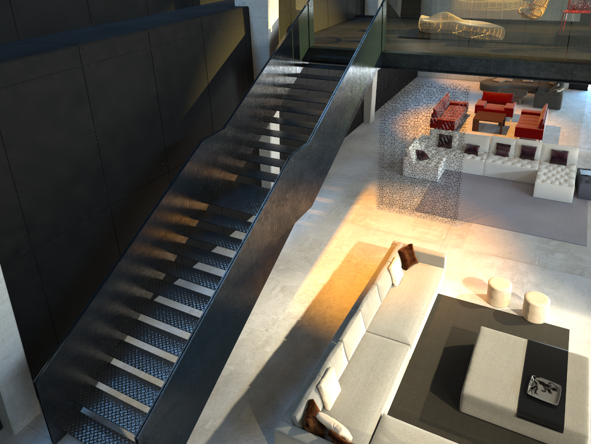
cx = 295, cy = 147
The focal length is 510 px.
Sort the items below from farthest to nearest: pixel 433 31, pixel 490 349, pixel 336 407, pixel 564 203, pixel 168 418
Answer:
pixel 433 31
pixel 564 203
pixel 490 349
pixel 336 407
pixel 168 418

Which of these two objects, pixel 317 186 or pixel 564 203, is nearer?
pixel 317 186

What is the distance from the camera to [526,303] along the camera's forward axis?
8.51 metres

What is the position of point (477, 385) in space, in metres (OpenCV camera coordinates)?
(2.48, 3.24, 6.92)

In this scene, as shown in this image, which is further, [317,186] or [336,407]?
[317,186]

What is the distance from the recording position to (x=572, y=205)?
12.1 meters

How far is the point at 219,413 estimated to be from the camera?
7.13m

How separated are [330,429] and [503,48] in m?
12.6

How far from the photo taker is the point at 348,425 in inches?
253

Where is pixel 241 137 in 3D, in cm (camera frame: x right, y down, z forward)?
(-103, -19, 969)

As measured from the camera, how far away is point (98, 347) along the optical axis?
23.7ft

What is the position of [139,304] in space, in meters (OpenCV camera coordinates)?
(-2.42, 2.43, 7.84)

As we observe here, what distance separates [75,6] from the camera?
858 centimetres

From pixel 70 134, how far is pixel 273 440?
199 inches

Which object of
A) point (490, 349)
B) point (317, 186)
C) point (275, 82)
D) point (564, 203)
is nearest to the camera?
point (490, 349)

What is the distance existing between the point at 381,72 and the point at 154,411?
603 inches

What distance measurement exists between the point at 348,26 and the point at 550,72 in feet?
20.2

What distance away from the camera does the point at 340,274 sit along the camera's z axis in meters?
9.97

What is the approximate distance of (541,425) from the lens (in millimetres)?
6395

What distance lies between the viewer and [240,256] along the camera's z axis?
695cm

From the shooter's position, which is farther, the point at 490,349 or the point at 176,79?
the point at 176,79

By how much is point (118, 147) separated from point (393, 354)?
5320mm

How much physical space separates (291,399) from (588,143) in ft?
42.2
